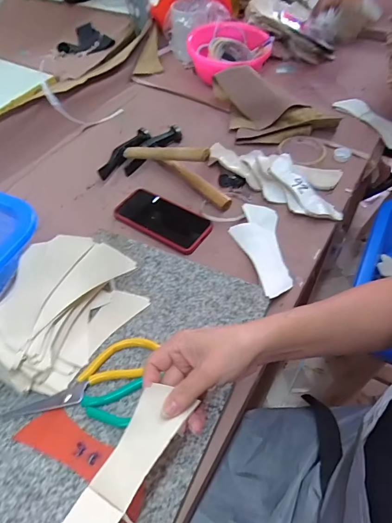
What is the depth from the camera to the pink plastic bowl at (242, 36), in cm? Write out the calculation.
Opposite edges: (186, 47), (272, 47)
Physical size across the line of sight ≈ 20.2 cm
Apparent size = 272 − 186 = 86 px
Focal length ≈ 370 px
Depth = focal length × physical size / apparent size = 370 × 20.2 / 86 = 86.9 cm
